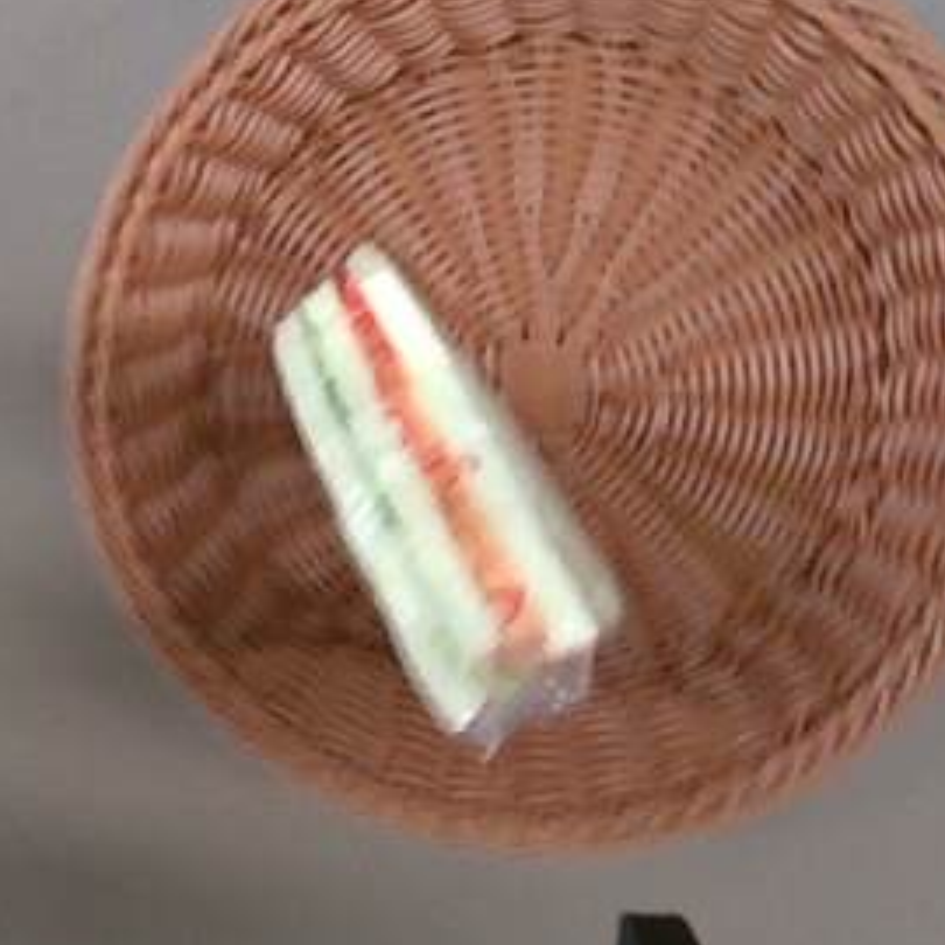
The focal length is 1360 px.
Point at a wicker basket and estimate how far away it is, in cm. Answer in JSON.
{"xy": [841, 204], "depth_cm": 42.4}
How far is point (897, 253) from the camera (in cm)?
41.4
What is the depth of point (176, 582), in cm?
44.6
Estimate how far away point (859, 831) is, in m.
0.493
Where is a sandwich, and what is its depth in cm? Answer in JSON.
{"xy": [442, 498], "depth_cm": 37.3}
